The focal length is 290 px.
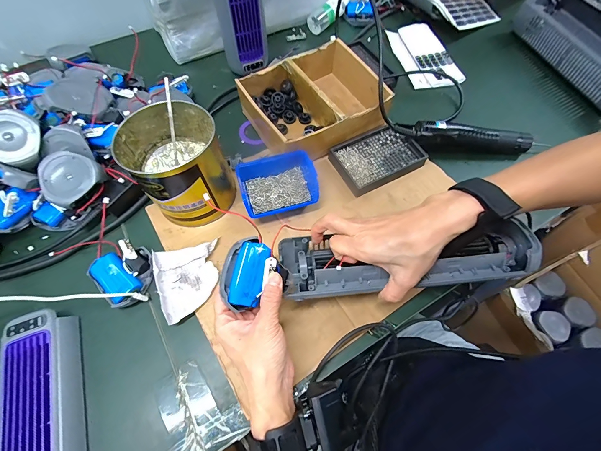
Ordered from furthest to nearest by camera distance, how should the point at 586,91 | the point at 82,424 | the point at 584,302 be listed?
the point at 584,302, the point at 586,91, the point at 82,424

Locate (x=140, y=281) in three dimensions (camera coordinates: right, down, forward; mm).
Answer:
(-213, 74, 384)

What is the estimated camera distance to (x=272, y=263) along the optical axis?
322 millimetres

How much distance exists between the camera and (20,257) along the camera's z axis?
0.405 metres

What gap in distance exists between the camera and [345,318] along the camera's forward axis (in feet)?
1.222

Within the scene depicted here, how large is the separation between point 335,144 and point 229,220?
21.2 cm

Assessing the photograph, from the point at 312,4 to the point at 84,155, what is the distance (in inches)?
22.33

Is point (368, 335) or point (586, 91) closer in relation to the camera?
point (368, 335)

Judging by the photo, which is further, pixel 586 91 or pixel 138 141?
pixel 586 91

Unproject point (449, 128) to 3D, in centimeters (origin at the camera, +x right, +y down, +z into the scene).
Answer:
(24.1, -15.7, 46.8)

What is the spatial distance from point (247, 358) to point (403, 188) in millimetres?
344

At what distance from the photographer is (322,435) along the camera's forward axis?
285 millimetres

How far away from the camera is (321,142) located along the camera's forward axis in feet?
1.581

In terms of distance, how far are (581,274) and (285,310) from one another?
87.5cm

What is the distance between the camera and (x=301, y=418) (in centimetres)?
28.4

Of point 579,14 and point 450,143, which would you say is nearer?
point 450,143

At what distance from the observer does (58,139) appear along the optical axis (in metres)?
0.417

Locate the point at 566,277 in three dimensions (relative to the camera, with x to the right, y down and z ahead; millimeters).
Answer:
(739, 145, 804)

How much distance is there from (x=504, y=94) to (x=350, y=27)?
36.5 cm

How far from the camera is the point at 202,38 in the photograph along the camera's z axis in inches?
22.97

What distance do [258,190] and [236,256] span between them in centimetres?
15.4

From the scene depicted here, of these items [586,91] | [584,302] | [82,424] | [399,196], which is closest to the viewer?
[82,424]

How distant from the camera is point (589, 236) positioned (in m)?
0.796
